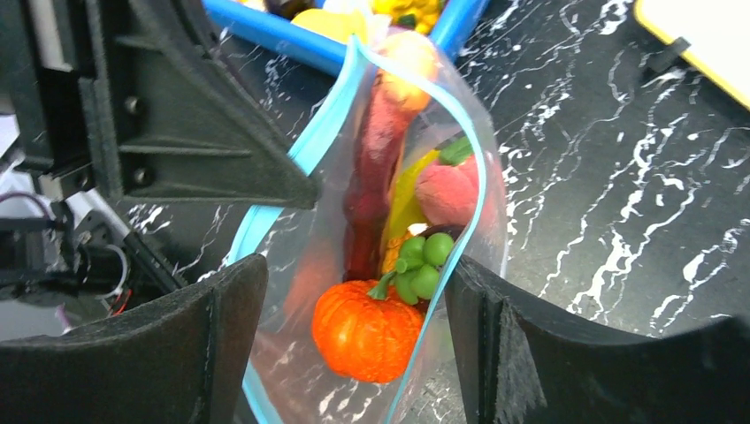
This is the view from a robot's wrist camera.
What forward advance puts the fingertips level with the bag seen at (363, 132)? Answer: 5.6 cm
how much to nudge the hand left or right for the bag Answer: 0.4 cm to the right
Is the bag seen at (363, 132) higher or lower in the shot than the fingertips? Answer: higher
